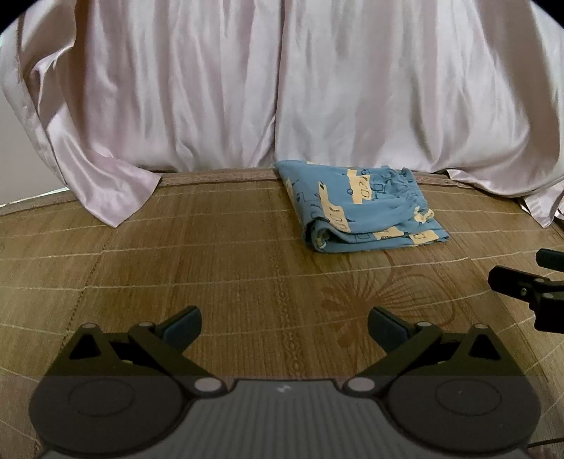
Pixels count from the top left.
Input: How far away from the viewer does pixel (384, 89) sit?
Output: 39.5 cm
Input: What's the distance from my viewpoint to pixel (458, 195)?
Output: 44.5 cm
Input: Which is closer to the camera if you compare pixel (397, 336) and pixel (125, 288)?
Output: pixel (397, 336)
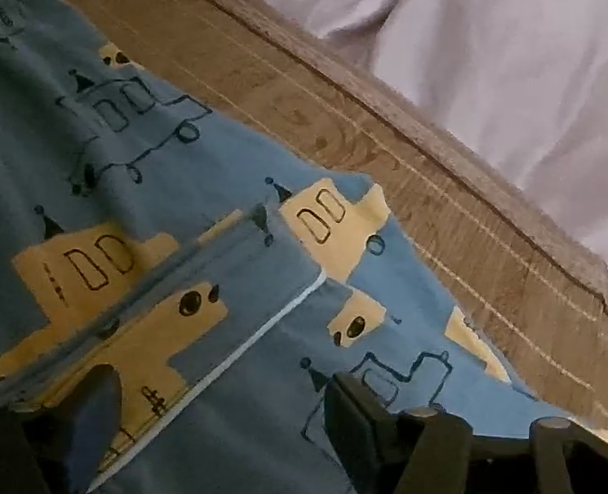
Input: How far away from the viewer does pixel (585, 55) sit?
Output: 36.3 cm
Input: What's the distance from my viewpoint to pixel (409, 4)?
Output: 40.6 cm
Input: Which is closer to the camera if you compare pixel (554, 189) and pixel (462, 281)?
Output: pixel (462, 281)
